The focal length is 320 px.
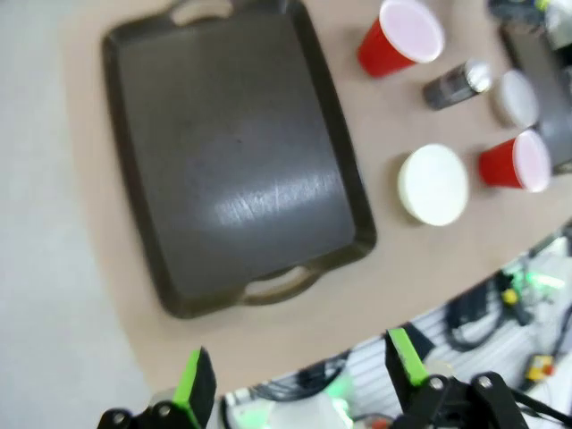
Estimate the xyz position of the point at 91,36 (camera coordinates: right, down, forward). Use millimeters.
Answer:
(-269, -254, 341)

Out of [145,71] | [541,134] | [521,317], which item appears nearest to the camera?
[145,71]

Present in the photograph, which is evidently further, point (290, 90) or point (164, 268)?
point (290, 90)

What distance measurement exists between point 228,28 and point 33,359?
93.8cm

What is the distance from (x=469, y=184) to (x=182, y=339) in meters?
0.509

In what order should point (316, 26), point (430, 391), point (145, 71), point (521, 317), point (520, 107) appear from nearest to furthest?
1. point (430, 391)
2. point (145, 71)
3. point (316, 26)
4. point (520, 107)
5. point (521, 317)

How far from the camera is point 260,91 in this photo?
1.320ft

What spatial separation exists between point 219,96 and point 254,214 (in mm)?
158

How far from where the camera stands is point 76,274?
2.197 feet

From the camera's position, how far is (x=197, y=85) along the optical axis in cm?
38.1

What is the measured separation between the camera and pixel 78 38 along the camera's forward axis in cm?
33.5

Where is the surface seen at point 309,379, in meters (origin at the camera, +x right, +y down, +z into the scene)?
(0.044, 0.291, 0.541)

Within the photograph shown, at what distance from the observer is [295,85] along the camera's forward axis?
414 millimetres

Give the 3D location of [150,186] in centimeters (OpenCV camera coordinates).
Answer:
(-16.4, -4.0, 37.0)

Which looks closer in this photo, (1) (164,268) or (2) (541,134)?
(1) (164,268)

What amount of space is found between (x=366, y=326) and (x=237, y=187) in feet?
0.884

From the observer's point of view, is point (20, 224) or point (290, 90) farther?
point (20, 224)

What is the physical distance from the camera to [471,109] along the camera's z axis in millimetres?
500

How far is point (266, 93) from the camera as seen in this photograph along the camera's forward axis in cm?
40.4

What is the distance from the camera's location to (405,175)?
0.407 m

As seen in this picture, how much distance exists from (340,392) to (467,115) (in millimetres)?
579

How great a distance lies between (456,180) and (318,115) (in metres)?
0.223

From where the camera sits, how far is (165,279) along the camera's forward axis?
371 millimetres
